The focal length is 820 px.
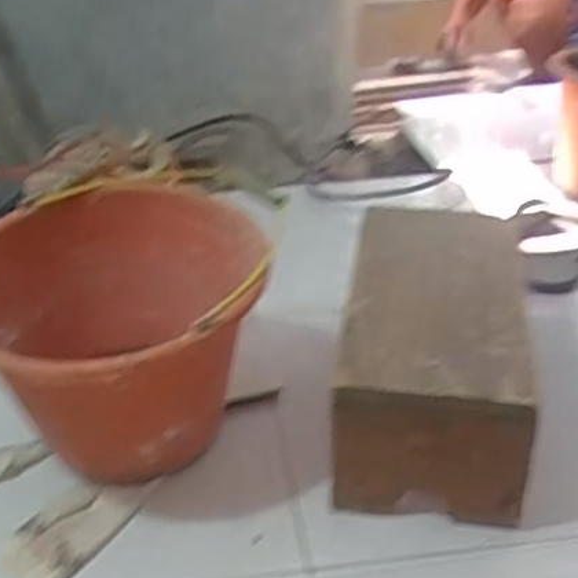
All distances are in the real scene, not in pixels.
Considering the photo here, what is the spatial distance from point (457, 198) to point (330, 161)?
31.0 cm

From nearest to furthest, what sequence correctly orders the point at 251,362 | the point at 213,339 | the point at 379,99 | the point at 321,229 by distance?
the point at 213,339 → the point at 251,362 → the point at 321,229 → the point at 379,99

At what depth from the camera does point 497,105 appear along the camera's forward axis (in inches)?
67.30

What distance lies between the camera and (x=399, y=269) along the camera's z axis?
0.819 meters

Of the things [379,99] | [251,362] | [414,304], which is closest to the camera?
[414,304]

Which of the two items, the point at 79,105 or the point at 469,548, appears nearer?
the point at 469,548

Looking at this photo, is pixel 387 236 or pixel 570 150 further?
pixel 570 150

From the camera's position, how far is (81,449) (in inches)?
28.11

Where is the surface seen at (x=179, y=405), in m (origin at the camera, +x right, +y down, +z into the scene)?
(-0.095, 0.101, 0.701)

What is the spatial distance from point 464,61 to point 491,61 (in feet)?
0.483

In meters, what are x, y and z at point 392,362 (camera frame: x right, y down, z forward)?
(0.087, 0.062, 0.688)

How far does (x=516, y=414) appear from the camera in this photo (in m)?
0.653

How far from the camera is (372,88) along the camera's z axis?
2.288 m

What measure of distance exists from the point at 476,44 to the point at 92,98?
126.6cm

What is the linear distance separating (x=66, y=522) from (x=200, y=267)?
0.930 ft

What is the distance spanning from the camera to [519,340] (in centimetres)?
72.3

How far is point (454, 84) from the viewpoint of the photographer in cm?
254.5

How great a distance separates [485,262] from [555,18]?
1.360 metres

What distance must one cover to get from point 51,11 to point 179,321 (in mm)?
919

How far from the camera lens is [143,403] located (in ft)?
2.202

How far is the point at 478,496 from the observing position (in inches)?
28.00

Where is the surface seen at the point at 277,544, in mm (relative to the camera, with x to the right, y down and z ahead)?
(-10, 221, 699)

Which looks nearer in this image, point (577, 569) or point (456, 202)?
point (577, 569)
